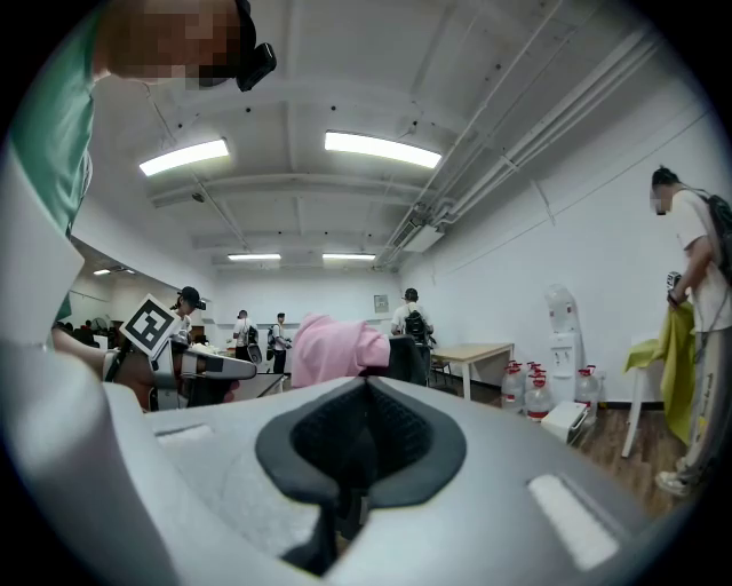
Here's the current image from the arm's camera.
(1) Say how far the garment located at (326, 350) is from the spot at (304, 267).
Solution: 527 centimeters.
